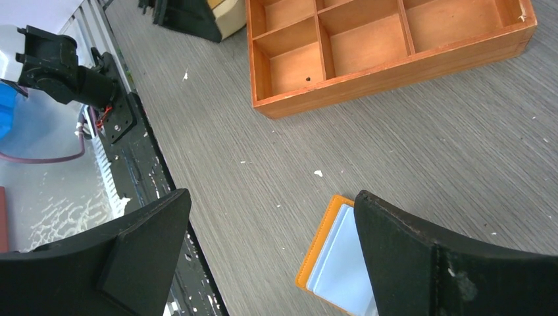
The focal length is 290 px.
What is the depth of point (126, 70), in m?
0.537
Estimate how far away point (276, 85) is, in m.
0.372
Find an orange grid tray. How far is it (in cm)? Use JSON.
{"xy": [395, 69], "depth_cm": 26.9}
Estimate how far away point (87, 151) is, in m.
0.543
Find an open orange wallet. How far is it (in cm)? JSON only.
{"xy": [325, 253], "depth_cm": 28.6}
